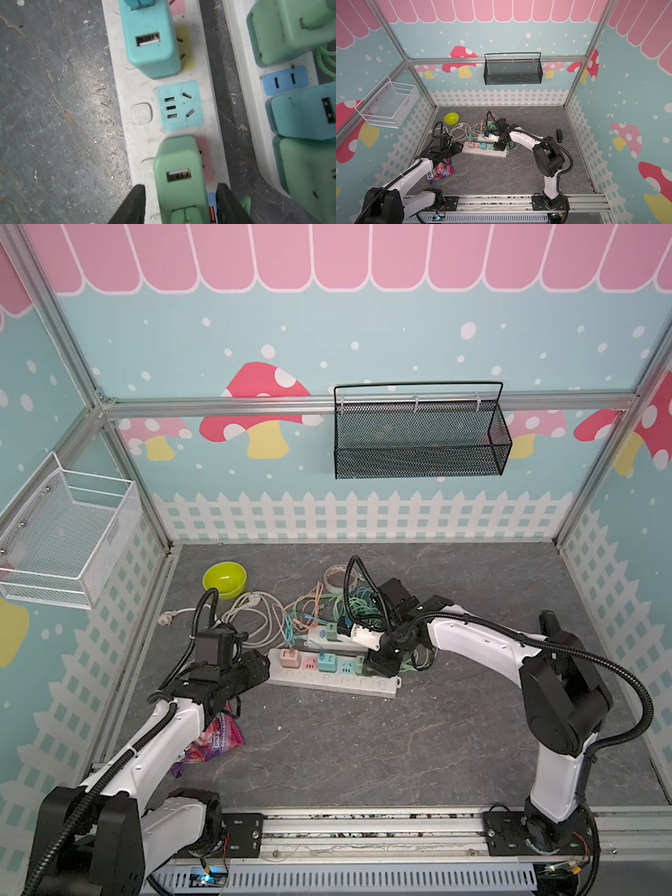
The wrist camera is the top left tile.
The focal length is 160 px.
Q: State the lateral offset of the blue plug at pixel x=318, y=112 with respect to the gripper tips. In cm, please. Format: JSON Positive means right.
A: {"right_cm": 6.9}
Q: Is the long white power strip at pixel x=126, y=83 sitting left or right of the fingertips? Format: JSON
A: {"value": "left"}
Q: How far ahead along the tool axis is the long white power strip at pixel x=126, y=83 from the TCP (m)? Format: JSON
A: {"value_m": 0.064}
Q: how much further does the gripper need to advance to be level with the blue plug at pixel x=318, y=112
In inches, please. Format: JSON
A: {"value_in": 0.4}
